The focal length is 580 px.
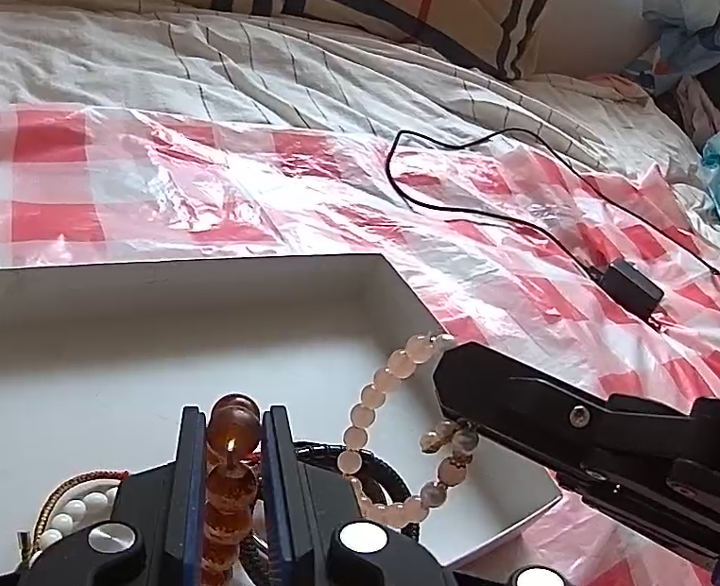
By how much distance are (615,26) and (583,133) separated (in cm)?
61.3

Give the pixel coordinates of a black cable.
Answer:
[481,213]

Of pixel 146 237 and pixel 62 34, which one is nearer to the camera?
pixel 146 237

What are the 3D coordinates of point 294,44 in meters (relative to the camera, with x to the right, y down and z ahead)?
(-0.078, -0.334, 0.735)

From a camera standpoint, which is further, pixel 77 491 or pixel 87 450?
pixel 87 450

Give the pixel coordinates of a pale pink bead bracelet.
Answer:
(367,410)

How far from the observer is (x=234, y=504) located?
11.6 centimetres

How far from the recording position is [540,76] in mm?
1164

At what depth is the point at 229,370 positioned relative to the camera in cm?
28.1

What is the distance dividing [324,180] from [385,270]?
0.174m

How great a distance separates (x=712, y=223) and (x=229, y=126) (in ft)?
3.142

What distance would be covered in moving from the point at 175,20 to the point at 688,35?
1.298 meters

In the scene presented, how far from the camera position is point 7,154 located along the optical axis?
35.3 centimetres

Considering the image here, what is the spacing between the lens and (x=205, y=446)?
10.8 cm

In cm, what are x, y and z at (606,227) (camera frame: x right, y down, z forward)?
(30.3, -7.6, 66.3)

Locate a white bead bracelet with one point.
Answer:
(78,514)

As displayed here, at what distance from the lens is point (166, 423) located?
0.796ft

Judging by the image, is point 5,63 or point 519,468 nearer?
point 519,468

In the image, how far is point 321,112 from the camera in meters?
0.647

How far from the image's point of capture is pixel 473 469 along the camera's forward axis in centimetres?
29.9
